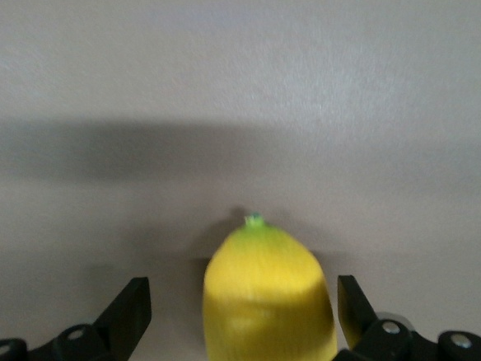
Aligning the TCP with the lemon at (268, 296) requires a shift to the right.
